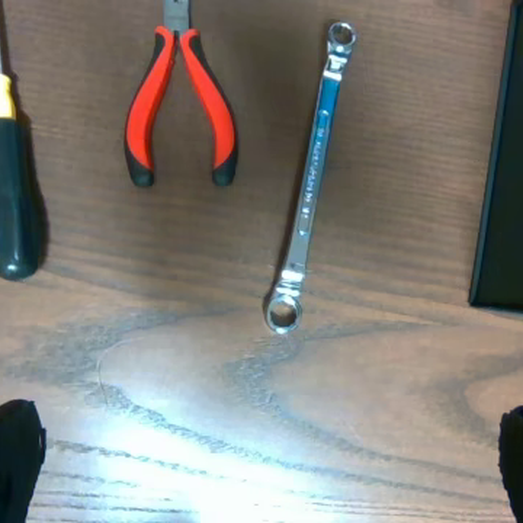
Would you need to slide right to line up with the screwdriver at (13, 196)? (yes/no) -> no
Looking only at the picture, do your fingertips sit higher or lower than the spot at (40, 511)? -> higher
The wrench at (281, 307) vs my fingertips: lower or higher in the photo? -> higher
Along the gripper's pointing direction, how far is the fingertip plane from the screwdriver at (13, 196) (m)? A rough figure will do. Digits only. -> 0.14
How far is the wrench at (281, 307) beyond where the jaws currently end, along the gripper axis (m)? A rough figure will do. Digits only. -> 0.14
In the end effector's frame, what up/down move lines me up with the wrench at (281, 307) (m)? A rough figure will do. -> down by 0.06
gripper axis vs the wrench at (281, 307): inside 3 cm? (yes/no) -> no
